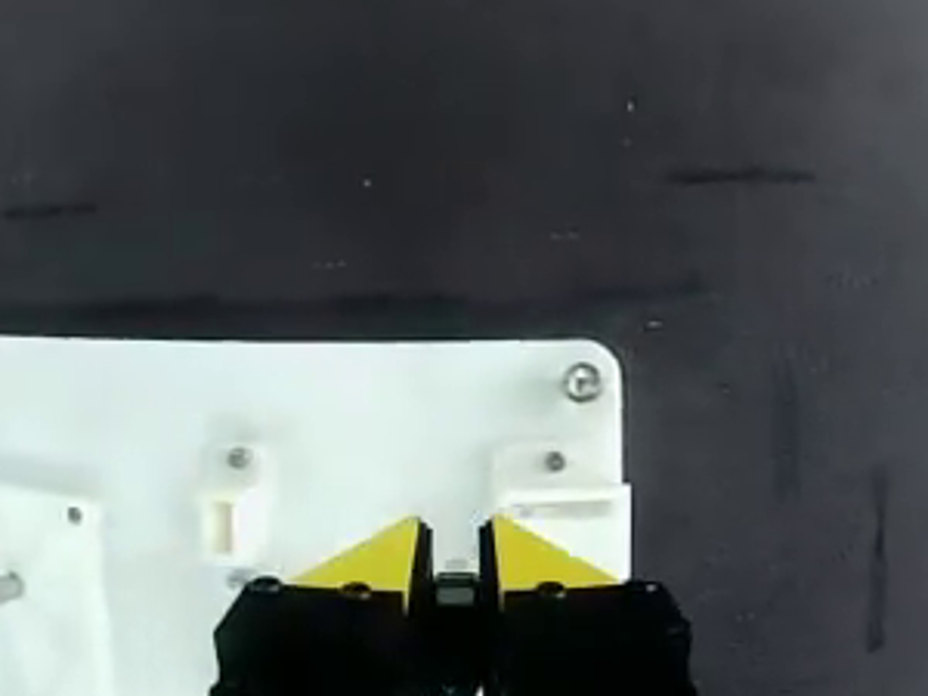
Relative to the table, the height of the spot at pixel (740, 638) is 0.00 m.
